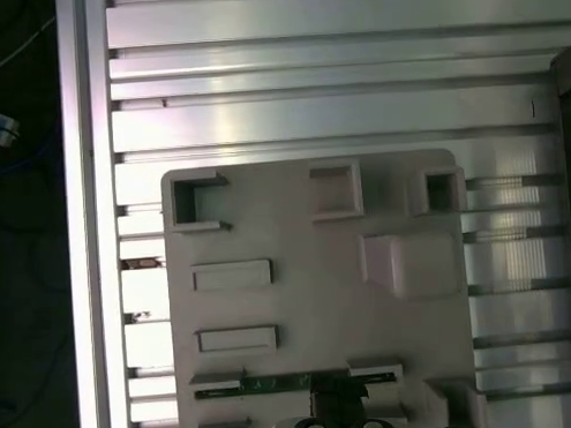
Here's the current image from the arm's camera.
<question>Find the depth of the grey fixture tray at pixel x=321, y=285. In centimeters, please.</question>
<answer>About 33.0 cm from the camera.</answer>
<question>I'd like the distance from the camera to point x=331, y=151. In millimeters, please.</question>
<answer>Maybe 345 mm.</answer>
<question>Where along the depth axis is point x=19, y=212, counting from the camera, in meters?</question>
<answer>I'd say 1.182 m.</answer>
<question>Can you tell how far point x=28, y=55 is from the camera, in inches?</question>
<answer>47.6 in or so.</answer>
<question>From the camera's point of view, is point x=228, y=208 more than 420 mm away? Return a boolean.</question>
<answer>False</answer>
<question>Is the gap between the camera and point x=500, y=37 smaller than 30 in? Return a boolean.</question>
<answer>True</answer>
